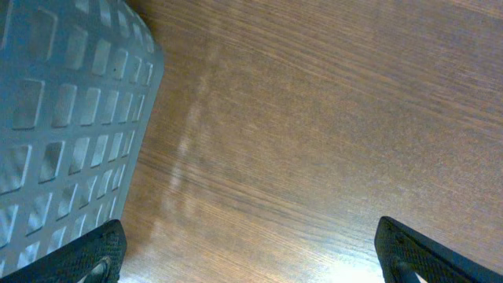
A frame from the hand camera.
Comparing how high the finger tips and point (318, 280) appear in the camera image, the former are higher.
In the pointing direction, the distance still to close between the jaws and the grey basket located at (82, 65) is 94mm.
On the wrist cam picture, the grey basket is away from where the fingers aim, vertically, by 45mm up.
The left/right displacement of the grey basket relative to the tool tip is 107mm to the left.
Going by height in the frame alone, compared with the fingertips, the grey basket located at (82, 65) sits higher.
